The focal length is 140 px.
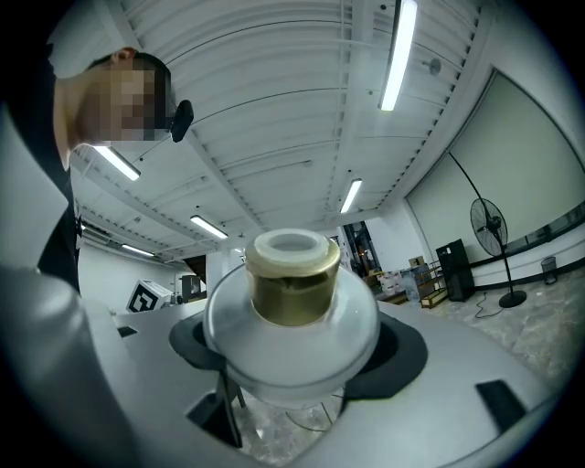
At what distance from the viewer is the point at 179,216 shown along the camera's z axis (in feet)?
8.925

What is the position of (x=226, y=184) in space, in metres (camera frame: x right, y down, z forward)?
(-1.123, -0.770, 2.104)

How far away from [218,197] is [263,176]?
3.440 feet

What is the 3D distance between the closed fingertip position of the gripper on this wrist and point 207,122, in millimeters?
1987

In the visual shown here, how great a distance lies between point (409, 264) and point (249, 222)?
476.6 centimetres

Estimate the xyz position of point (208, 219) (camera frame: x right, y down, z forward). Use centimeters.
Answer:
(-213.5, -26.9, 315.7)

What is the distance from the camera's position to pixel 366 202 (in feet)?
12.829

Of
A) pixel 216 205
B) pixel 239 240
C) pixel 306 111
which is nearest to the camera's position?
pixel 306 111

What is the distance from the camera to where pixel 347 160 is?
2.137 meters

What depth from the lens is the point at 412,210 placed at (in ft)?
10.232

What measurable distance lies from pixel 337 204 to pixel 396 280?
2.896m

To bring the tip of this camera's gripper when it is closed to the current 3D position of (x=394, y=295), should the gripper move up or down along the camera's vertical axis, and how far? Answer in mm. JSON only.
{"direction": "down", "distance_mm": 1800}

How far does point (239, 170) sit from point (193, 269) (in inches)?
225.33

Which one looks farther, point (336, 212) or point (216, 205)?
point (336, 212)

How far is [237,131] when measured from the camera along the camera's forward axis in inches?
56.26

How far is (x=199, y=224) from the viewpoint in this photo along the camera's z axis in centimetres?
258.5

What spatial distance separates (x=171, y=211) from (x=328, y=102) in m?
3.557

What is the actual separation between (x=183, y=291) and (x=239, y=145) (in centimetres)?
578.0

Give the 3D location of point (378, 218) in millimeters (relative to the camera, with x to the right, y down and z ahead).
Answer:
(3124, -462, 4630)

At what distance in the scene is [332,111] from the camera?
4.552ft

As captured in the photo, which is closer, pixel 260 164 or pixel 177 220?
pixel 260 164

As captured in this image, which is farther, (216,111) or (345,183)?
(345,183)

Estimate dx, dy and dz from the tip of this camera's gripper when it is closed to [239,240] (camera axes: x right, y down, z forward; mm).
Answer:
(-1877, 307, 4537)

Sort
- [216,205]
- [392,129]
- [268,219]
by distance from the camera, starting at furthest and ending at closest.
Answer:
[268,219], [216,205], [392,129]

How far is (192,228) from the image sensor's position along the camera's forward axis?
336.0 centimetres

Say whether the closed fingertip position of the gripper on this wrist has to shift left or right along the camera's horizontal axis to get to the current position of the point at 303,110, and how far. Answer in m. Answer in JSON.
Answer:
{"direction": "right", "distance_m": 0.125}

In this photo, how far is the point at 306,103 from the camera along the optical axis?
4.161ft
